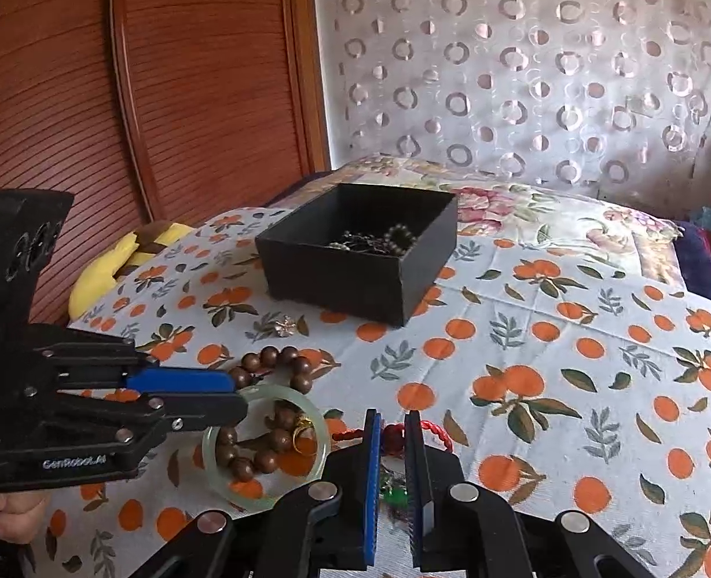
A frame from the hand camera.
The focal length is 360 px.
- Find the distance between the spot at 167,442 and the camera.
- 19.2 cm
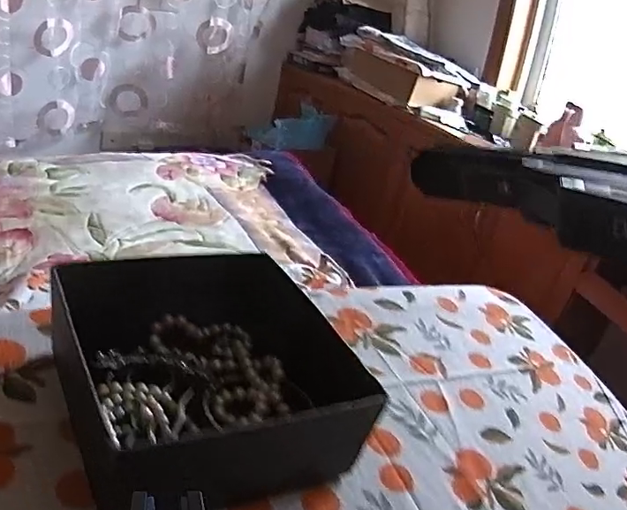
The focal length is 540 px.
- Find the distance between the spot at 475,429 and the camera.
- 32.9 cm
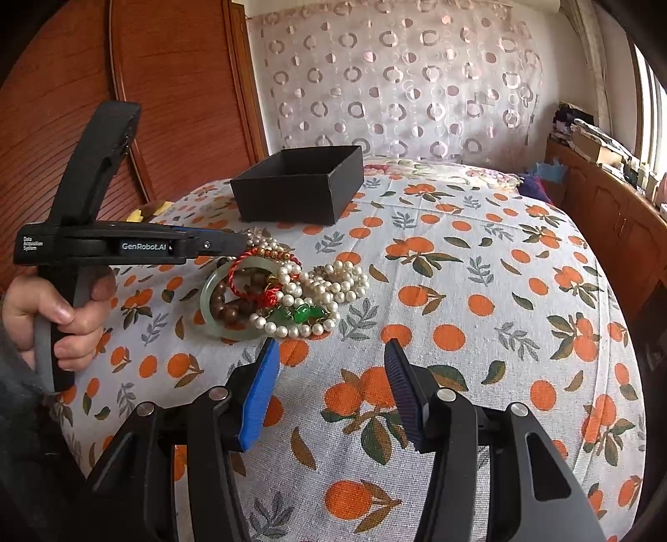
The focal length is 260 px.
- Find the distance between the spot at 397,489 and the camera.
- 8.9 cm
